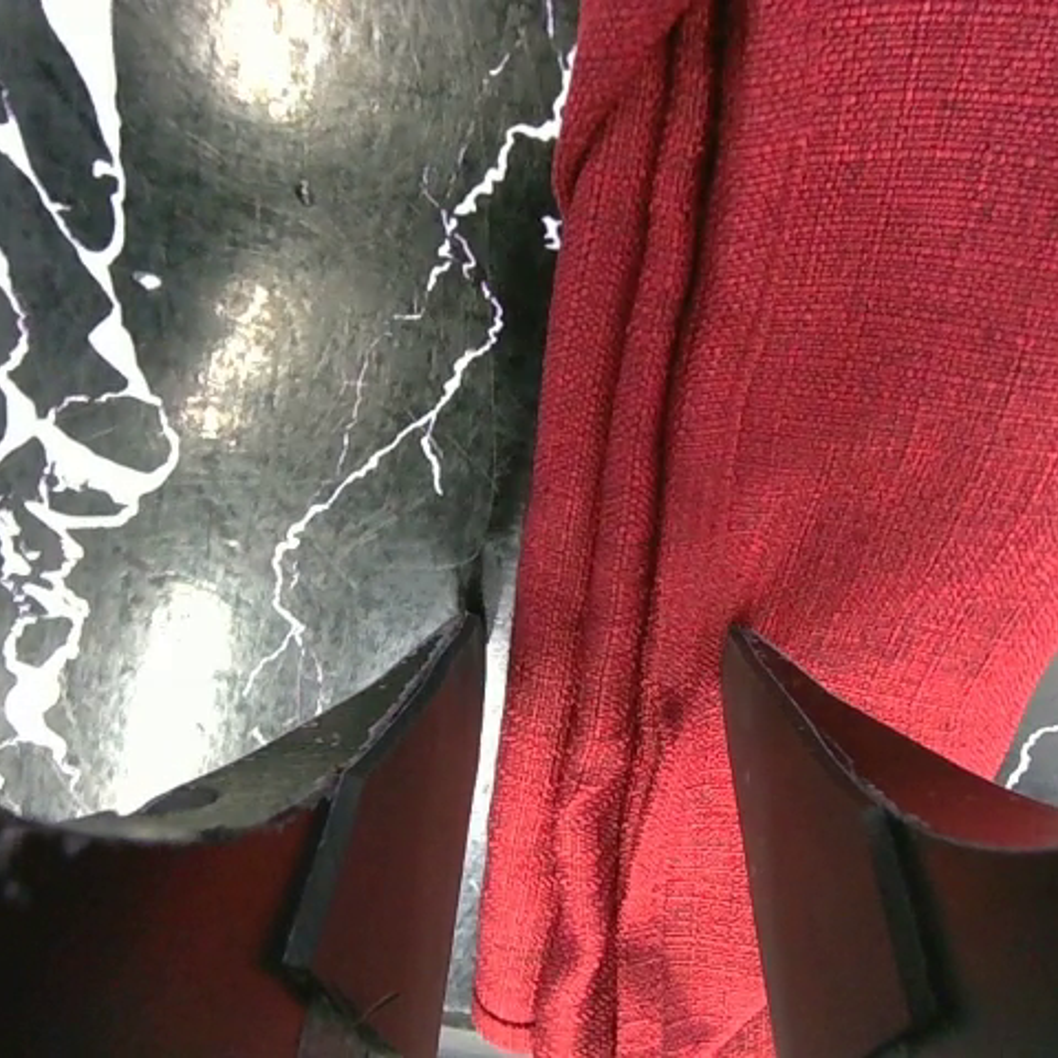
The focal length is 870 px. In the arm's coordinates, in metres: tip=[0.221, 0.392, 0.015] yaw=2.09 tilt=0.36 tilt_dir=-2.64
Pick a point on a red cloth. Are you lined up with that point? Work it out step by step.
Red cloth: at (911, 270)
Spot straight below the gripper: (593, 650)
Offset right in the picture ≈ 0.043 m
Offset up in the picture ≈ 0.064 m
Picture right, in the arm's axes = (cos(yaw), sin(yaw)) = (cos(2.09), sin(2.09)) = (-0.496, 0.868)
Picture up, in the arm's axes = (-sin(yaw), cos(yaw)) = (-0.868, -0.496)
Move = offset right × picture right + offset up × picture up = 0.043 × (-0.496, 0.868) + 0.064 × (-0.868, -0.496) = (-0.077, 0.006) m
New position = tip + move = (0.221, 0.392) + (-0.077, 0.006) = (0.144, 0.398) m
Distance to move = √((-0.077)² + 0.006²) = 0.077 m
Lined up (within 0.02 m)? 0.077 ≥ 0.02, so no
